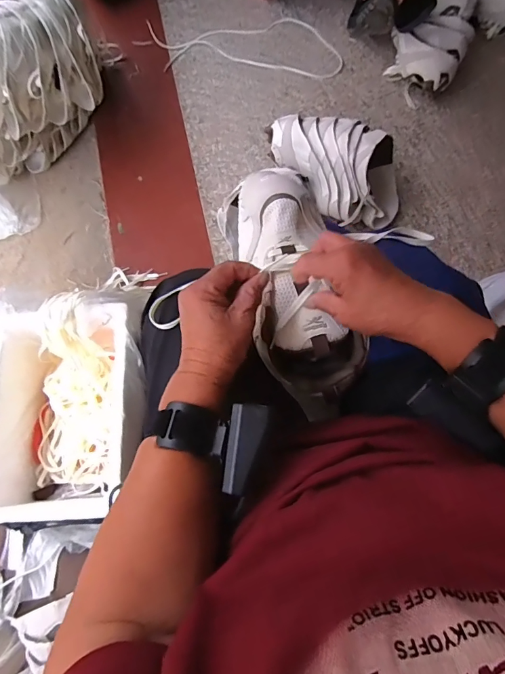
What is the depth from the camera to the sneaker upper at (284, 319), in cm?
45.6
